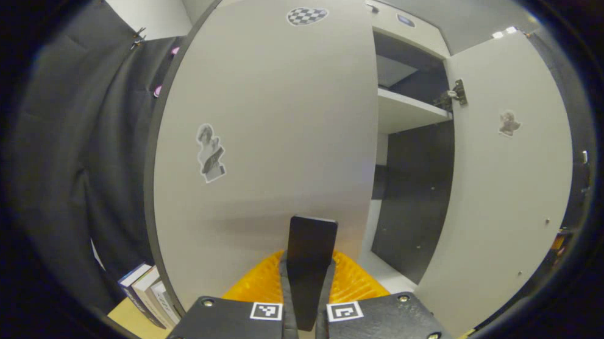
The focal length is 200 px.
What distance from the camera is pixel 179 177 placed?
158 mm

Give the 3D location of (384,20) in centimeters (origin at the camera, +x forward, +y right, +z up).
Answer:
(18.8, 12.5, 25.2)

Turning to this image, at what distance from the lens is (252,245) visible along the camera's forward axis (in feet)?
0.558

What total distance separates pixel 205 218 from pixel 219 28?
252mm

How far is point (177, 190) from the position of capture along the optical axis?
0.158 meters

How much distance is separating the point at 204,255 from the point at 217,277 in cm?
3.6

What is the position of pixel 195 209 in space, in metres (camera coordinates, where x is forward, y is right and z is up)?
(0.160, -0.099, -0.044)

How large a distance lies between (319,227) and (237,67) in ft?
0.645

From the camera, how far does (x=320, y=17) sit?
0.184 metres

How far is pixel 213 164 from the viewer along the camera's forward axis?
6.38 inches

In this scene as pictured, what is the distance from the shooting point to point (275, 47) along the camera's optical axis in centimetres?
18.2

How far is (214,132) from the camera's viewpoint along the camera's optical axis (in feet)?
0.570

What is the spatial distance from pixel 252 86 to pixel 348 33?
14.8cm

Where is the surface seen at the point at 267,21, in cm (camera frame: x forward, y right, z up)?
(17.6, -4.5, 21.2)

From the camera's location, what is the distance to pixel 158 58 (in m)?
0.603

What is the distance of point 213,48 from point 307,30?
0.389ft

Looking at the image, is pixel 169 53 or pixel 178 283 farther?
pixel 169 53

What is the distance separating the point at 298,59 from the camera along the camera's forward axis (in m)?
0.185

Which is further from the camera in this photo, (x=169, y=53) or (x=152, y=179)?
(x=169, y=53)

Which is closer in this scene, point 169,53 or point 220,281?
point 220,281

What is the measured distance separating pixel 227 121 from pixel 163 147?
0.073 metres
